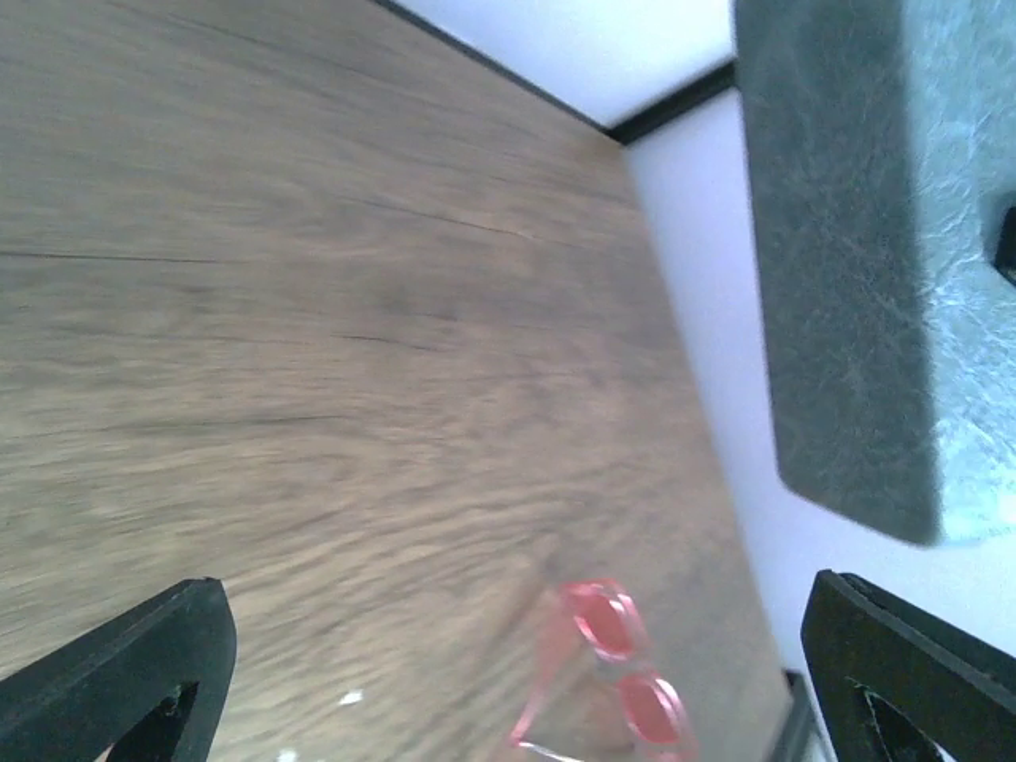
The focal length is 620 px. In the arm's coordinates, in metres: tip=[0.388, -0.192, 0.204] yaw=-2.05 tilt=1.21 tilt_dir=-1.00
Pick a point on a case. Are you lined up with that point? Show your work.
Case: pixel (865, 238)
Going straight down, the gripper lands at: (49, 678)
Offset right in the picture ≈ 0.056 m
Offset up in the picture ≈ 0.082 m
Picture right, in the arm's axes = (cos(yaw), sin(yaw)) = (cos(-2.05), sin(-2.05)) = (-0.461, -0.887)
Picture up, in the arm's axes = (-sin(yaw), cos(yaw)) = (0.887, -0.461)
Move = offset right × picture right + offset up × picture up = 0.056 × (-0.461, -0.887) + 0.082 × (0.887, -0.461) = (0.047, -0.087) m
Target = tip + move = (0.388, -0.192) + (0.047, -0.087) = (0.435, -0.279) m
Length of the move = √(0.047² + (-0.087)²) = 0.099 m
Lined up (within 0.02 m)? 0.099 ≥ 0.02, so no
